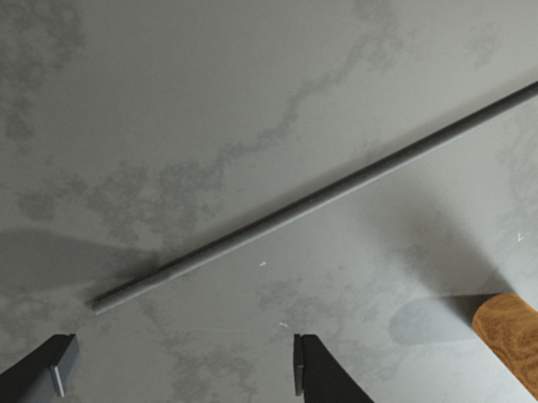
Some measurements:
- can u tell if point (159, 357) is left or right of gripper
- left
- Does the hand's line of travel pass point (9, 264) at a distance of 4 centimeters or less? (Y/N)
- N
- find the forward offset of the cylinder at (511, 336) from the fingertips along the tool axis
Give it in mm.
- 55 millimeters
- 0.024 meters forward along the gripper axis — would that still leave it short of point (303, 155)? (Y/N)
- Y
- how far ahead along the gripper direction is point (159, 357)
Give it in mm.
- 46 millimeters
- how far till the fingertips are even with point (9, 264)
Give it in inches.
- 1.3 inches
